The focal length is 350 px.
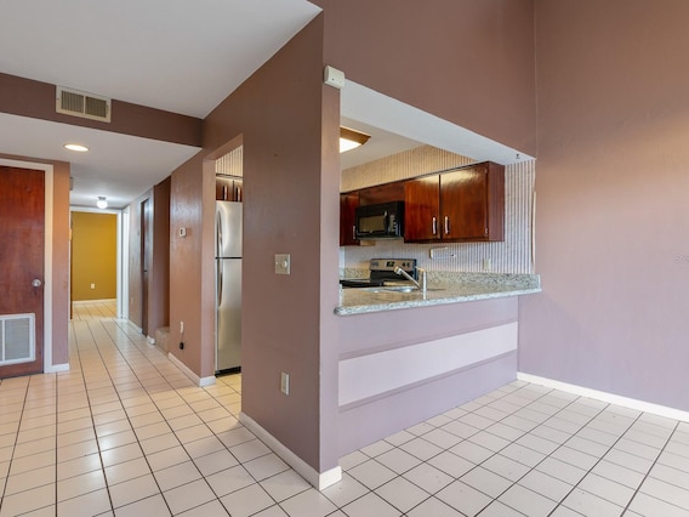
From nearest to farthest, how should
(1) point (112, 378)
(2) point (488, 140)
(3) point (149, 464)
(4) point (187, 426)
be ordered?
(3) point (149, 464), (4) point (187, 426), (2) point (488, 140), (1) point (112, 378)

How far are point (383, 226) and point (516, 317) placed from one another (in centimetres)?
169

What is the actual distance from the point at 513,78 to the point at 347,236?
8.60 ft

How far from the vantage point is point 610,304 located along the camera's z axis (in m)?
2.92

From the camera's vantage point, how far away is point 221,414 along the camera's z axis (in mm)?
2584

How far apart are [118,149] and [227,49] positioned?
5.72 feet

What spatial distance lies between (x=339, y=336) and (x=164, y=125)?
2.42 meters

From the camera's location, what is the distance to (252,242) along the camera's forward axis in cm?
239

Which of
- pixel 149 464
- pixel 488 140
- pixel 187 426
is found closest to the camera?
pixel 149 464

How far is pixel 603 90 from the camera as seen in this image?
297cm

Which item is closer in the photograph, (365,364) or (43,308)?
(365,364)

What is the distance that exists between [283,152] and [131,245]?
4.97 metres

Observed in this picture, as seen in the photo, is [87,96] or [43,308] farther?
[43,308]

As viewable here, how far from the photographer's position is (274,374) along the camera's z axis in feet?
7.02

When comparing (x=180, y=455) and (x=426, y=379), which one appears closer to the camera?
(x=180, y=455)

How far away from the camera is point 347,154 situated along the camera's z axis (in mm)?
4442

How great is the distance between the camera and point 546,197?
325 centimetres

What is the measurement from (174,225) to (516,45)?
3.75 m

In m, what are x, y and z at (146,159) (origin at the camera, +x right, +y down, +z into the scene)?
(-1.99, -0.99, 3.48)

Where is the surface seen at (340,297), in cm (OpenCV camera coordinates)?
(-3, 22, 194)

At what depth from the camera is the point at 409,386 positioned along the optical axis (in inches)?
94.1

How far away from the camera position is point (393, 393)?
2.29 meters

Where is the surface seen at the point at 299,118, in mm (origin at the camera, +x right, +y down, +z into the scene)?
(-254, -772, 1948)
